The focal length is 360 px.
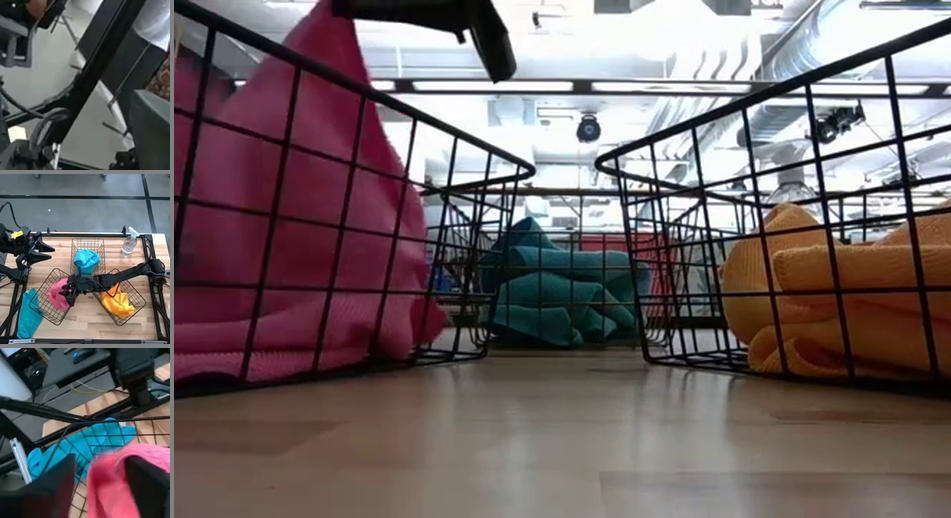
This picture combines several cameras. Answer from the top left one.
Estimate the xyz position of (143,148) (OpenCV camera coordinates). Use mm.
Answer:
(15, 16, 99)

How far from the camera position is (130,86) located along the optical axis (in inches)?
140.52

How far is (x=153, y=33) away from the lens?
3524 mm

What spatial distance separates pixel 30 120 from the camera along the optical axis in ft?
2.918

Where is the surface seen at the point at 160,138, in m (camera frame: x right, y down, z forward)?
(0.017, 0.012, 0.089)

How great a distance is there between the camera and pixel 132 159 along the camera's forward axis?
0.936 meters

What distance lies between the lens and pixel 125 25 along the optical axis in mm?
754

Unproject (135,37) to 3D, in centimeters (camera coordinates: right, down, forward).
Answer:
(50.0, -48.6, 371.2)

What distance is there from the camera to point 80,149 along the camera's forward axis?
9.512ft

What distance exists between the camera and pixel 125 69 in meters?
3.704

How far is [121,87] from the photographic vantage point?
12.072 ft

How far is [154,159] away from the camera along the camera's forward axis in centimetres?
9.3
